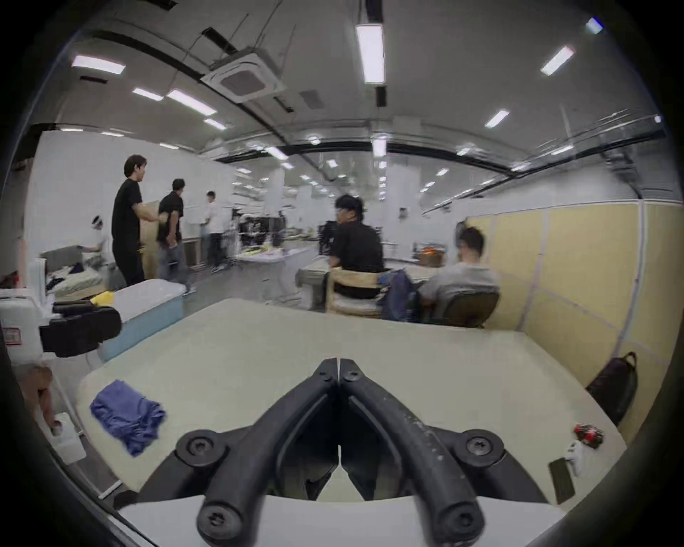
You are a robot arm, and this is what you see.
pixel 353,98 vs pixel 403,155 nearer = pixel 353,98
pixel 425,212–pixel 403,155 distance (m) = 2.10
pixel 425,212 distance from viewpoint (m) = 6.54
